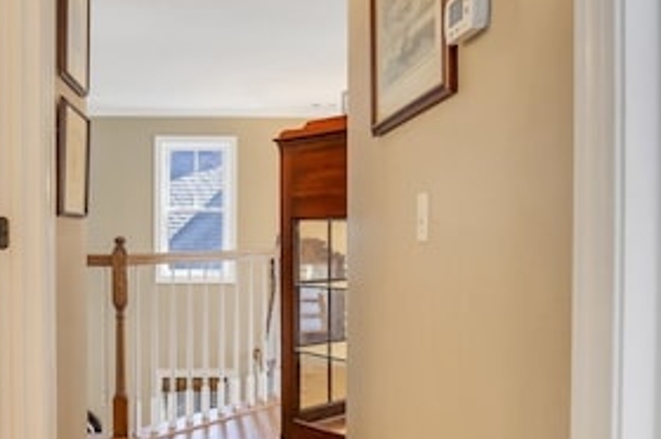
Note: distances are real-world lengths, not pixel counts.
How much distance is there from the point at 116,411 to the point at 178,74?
3.19 metres

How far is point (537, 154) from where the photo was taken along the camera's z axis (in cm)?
113

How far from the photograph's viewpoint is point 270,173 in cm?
738

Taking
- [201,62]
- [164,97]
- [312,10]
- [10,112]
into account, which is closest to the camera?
[10,112]

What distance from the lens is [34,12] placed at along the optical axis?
1658mm

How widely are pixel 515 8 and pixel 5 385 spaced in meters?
1.50

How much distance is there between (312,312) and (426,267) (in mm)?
1429

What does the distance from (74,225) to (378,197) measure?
101 centimetres

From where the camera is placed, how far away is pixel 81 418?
221cm

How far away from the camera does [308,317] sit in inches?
119

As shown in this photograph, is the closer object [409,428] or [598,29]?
[598,29]

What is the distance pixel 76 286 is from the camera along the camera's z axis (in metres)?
2.16

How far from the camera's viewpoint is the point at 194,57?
5.11 metres

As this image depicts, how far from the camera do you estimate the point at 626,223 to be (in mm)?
933

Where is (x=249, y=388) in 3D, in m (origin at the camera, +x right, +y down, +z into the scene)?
(-0.56, 1.12, 4.34)

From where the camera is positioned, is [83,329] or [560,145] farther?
[83,329]

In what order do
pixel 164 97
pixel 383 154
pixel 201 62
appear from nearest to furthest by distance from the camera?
pixel 383 154 → pixel 201 62 → pixel 164 97

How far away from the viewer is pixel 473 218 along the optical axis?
139 cm

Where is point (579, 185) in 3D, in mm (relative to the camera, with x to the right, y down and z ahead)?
(328, -46, 985)

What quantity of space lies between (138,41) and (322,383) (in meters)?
2.90

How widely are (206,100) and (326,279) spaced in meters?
4.24

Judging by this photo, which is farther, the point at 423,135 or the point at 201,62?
the point at 201,62

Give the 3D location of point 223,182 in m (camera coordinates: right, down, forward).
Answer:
(-1.25, -0.41, 7.35)
